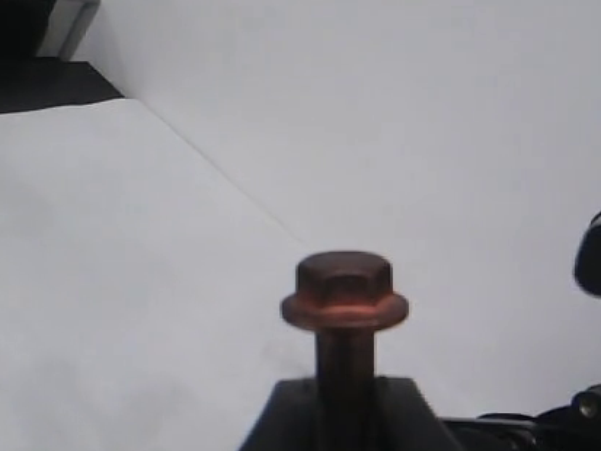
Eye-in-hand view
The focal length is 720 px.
Work out how far point (x=28, y=386) is from the camera's viewpoint. No need to be exact. Answer in a sentence. -> The camera sees point (x=28, y=386) at a depth of 0.42m.
How far does the camera sit from point (x=90, y=320)? No need to be exact. Answer in a sentence. -> Relative to the camera, point (x=90, y=320) sits at a depth of 0.48m.
Is point (x=98, y=204) at less than 0.8m from the camera? Return a boolean. -> true
